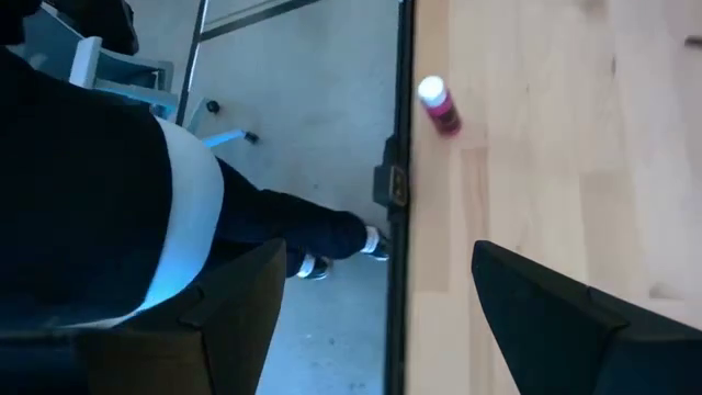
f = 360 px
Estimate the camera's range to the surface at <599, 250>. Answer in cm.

36.3 cm

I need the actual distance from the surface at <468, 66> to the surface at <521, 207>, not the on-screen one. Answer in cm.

20.7 cm

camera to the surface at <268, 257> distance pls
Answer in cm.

9.0 cm

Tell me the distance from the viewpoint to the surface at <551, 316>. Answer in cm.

7.1 cm

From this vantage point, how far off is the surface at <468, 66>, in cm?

48.2 cm

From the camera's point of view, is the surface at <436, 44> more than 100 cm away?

no

